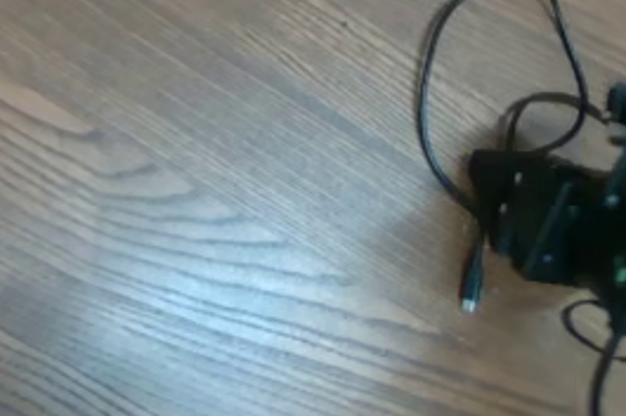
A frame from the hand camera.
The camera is 46.8 centimeters above the table.
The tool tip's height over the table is 37.3 centimeters.
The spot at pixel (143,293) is 0.0 centimeters above the table.
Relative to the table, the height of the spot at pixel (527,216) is 8.8 centimeters.
